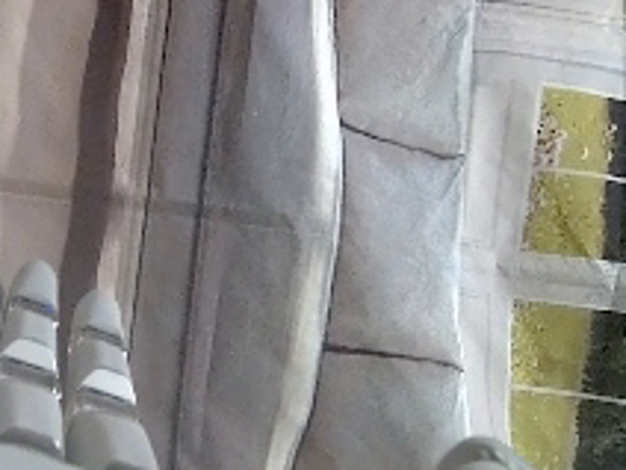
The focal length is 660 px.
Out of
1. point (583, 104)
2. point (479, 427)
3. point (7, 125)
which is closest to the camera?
point (7, 125)

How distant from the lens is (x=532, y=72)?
76.2 cm

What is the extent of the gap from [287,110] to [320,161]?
5.0cm

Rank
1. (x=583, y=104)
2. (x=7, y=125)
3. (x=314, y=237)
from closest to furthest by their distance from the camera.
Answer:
(x=7, y=125) → (x=314, y=237) → (x=583, y=104)

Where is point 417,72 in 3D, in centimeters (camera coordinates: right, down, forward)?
(8.7, -14.3, 72.2)

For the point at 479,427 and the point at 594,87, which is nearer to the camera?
the point at 479,427

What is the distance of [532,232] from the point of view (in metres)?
0.743

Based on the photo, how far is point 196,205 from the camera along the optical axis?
0.591m

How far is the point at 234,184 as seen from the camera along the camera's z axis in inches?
23.67

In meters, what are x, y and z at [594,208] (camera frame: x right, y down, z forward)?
(0.243, -0.019, 0.753)

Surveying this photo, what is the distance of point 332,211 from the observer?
0.624 m

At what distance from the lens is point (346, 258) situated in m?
0.628

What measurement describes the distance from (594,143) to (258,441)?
0.418m

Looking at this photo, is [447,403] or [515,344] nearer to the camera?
[447,403]

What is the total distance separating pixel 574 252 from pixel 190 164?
0.377m

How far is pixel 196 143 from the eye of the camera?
595 millimetres

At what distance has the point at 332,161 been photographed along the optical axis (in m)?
0.632

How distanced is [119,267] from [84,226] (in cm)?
4.7

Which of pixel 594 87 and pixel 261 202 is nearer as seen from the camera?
pixel 261 202

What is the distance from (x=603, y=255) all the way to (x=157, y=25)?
46.2 cm

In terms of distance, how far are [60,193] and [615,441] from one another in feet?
1.864

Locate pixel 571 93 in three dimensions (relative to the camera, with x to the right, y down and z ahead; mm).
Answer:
(226, -122, 768)

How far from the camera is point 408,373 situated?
2.097 feet
